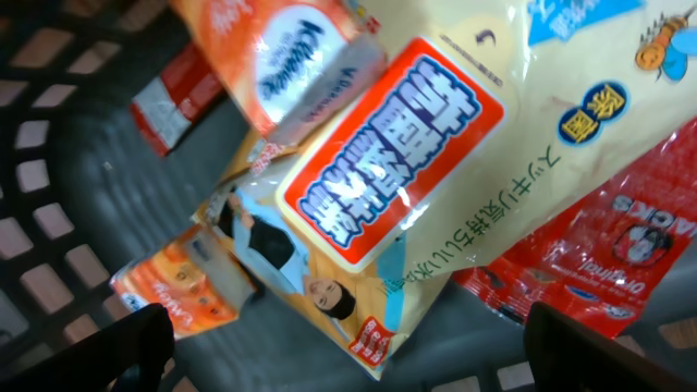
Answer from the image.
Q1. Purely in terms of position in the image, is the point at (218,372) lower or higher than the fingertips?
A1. lower

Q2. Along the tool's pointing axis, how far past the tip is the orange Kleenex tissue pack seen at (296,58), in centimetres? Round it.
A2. 4 centimetres

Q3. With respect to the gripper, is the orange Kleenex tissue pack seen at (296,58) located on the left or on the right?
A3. left

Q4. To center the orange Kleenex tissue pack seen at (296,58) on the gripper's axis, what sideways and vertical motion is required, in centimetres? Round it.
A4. left 2 centimetres; up 6 centimetres

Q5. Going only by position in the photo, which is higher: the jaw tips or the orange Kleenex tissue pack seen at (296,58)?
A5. the orange Kleenex tissue pack seen at (296,58)

